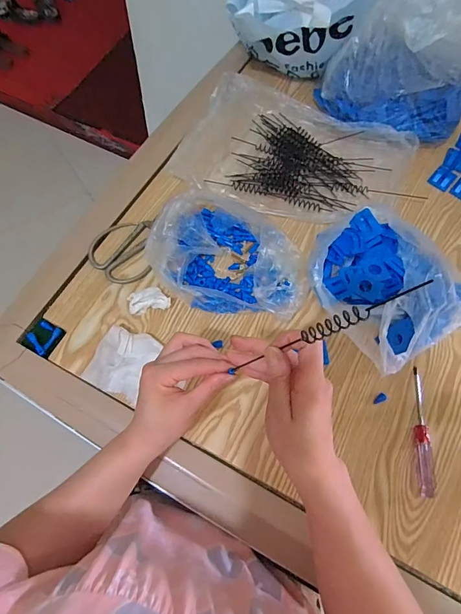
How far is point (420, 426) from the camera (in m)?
0.455
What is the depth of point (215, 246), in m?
0.468
